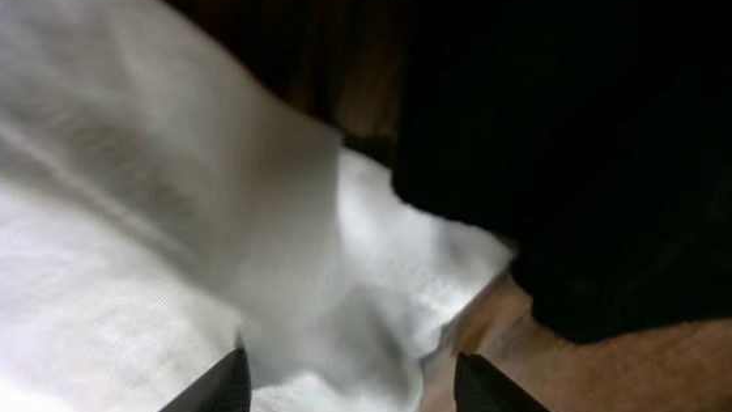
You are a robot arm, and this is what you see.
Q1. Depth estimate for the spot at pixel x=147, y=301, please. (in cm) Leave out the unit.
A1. 9.2

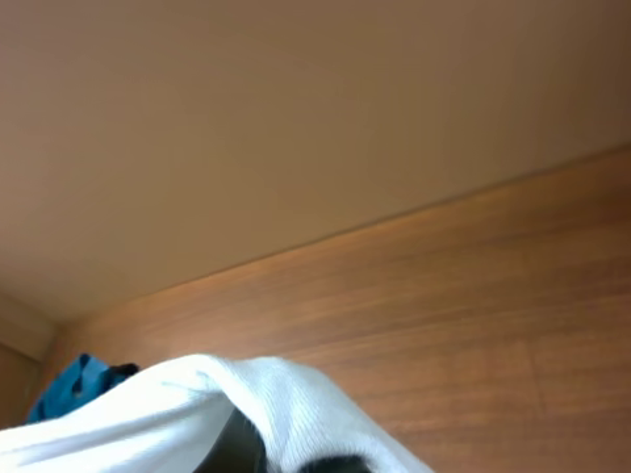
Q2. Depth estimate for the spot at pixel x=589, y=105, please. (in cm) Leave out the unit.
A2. 65.2

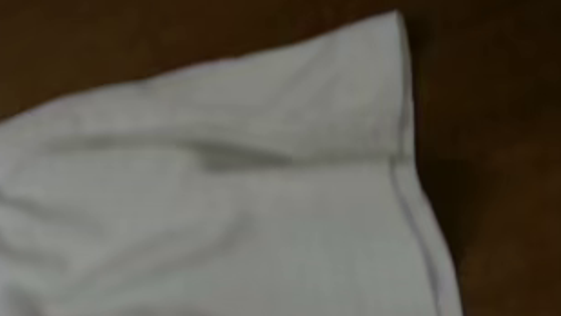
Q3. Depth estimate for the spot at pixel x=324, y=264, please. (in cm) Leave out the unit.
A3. 22.2

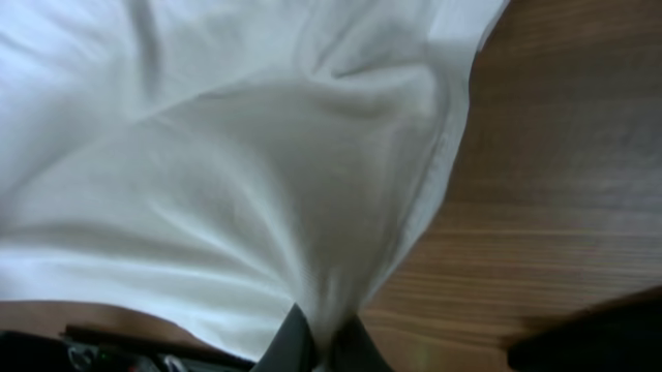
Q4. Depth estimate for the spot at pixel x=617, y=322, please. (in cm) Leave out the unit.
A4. 24.3

